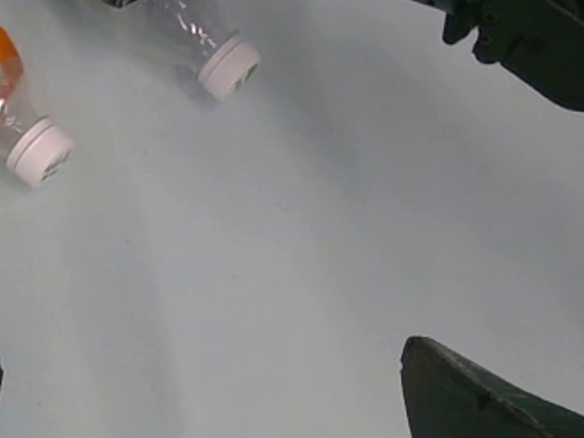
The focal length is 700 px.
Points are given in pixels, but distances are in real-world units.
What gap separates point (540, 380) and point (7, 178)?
32.0 cm

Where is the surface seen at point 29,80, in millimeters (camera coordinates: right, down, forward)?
(-139, -73, 358)

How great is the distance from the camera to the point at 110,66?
0.378 m

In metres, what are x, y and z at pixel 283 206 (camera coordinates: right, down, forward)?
(-0.006, -0.006, 0.390)

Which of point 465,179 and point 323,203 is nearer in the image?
point 323,203

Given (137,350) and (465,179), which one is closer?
(137,350)

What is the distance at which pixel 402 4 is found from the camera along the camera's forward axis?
18.28 inches

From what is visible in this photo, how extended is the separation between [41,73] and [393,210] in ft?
0.694

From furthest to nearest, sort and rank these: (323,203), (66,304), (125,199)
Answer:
1. (323,203)
2. (125,199)
3. (66,304)

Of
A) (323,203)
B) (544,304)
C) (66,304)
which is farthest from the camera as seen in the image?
(544,304)

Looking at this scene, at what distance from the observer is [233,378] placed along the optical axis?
1.150 ft

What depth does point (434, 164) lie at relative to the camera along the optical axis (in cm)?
43.6

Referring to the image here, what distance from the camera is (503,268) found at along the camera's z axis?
1.416 ft

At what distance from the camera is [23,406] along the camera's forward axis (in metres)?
0.309

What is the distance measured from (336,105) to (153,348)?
0.182m

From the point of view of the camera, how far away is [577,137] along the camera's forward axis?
1.589 ft

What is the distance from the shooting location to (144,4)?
15.25 inches

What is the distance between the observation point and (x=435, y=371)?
128mm

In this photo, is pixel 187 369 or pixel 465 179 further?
pixel 465 179

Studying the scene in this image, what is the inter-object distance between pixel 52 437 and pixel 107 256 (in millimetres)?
93

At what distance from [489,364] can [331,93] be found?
0.600ft

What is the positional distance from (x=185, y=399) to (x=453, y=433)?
241 mm

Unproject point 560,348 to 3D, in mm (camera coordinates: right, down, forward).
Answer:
(159, 78, 429)
